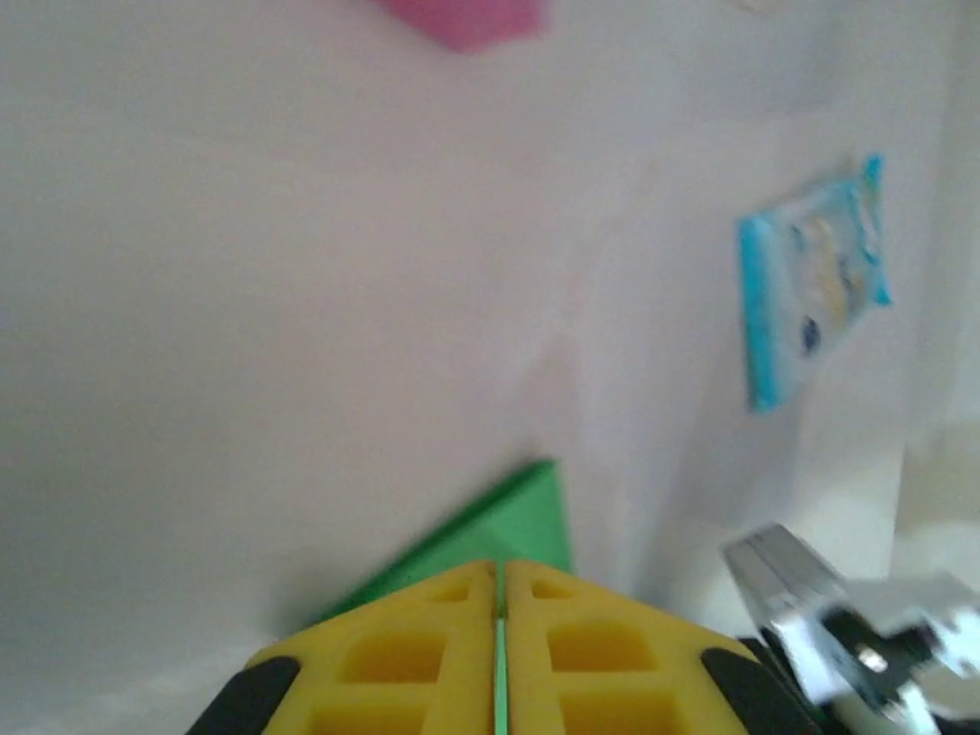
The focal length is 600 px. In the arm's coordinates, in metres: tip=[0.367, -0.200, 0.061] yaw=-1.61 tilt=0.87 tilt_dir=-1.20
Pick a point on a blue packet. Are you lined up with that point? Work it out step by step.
Blue packet: at (812, 248)
Spot straight below the gripper: (327, 511)
Error right in the image ≈ 0.269 m
Error up in the image ≈ 0.063 m
Image right, in the arm's axes = (cos(yaw), sin(yaw)) = (cos(-1.61), sin(-1.61)) = (-0.039, -0.999)
Image up, in the arm's axes = (-sin(yaw), cos(yaw)) = (0.999, -0.039)
Move = error right * image right + error up * image up = 0.269 * (-0.039, -0.999) + 0.063 * (0.999, -0.039) = (0.052, -0.271) m
Goal = tip + move = (0.367, -0.200) + (0.052, -0.271) = (0.419, -0.471) m
Length of the move = sqrt(0.052^2 + (-0.271)^2) = 0.276 m
Lined up (within 0.02 m)? 0.276 >= 0.02, so no
